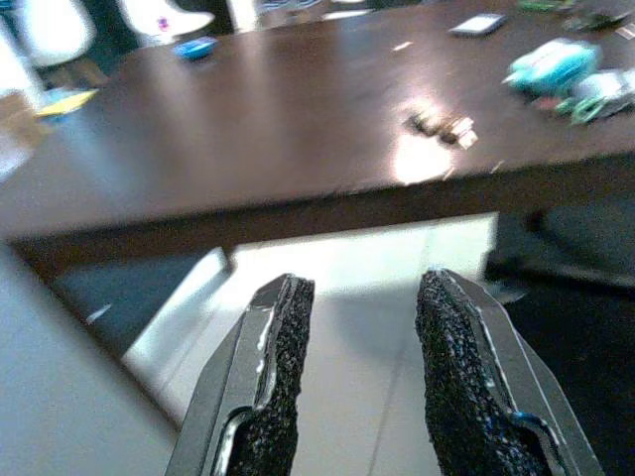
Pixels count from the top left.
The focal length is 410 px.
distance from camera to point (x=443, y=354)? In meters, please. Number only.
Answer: 0.083
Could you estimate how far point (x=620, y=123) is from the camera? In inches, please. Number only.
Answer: 14.8
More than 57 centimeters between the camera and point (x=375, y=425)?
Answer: Yes
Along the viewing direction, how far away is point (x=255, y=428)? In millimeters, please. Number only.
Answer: 65
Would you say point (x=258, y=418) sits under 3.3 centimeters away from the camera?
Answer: No
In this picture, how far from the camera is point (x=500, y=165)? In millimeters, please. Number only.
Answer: 362
